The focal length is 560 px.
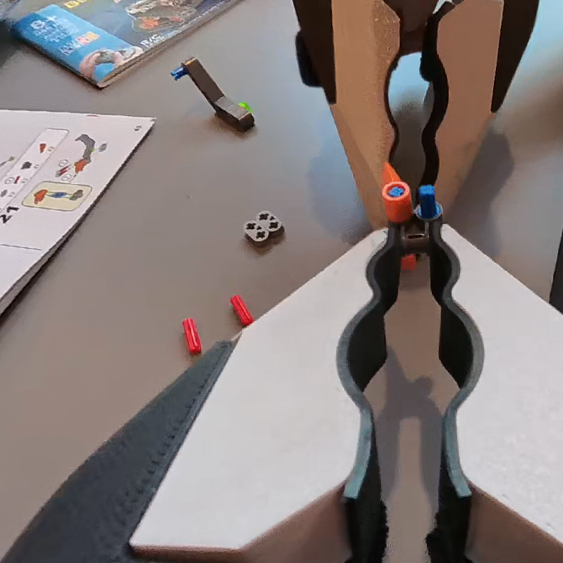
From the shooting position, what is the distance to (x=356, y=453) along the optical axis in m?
0.075

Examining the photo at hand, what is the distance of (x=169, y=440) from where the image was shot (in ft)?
0.275

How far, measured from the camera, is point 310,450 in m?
0.077

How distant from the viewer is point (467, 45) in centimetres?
20.0

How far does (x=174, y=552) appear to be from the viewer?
6.9 centimetres

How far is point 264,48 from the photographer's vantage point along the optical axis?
36.6cm

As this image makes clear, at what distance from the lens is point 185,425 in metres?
0.086

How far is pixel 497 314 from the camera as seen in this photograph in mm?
94

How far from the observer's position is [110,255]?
29.4 cm

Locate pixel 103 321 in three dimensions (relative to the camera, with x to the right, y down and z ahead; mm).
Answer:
(-70, 17, 269)
